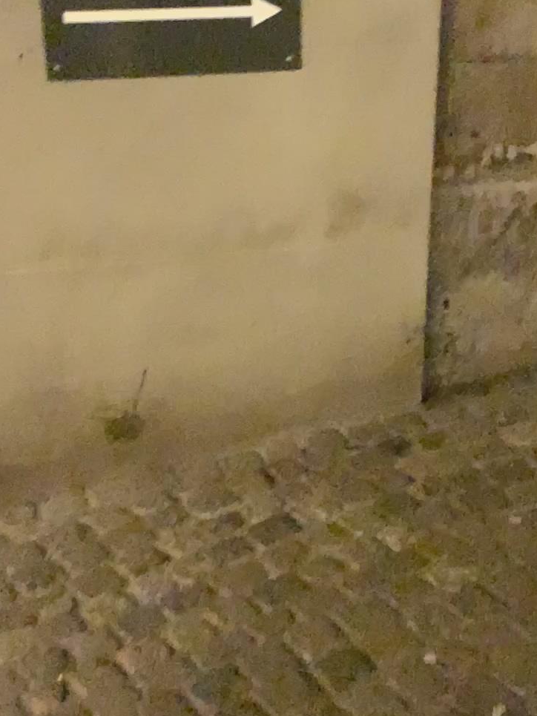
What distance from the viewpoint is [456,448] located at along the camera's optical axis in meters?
2.87

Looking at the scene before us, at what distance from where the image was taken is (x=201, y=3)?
2.53 metres

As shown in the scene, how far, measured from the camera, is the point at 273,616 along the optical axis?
2306 millimetres

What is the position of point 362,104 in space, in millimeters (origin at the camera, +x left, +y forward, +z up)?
(-216, 2727, 584)

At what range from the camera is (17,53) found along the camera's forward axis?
2460 millimetres

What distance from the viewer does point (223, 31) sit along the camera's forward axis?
2.57 meters

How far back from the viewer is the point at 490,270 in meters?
3.07

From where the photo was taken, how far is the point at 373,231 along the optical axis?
285 cm

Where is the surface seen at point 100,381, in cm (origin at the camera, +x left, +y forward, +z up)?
(39, 278, -6)

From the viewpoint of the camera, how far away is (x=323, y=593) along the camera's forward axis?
2.37 m

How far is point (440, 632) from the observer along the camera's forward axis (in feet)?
7.26

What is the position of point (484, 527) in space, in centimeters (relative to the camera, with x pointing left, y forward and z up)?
(-47, 255, -36)

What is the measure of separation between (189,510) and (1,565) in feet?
1.43
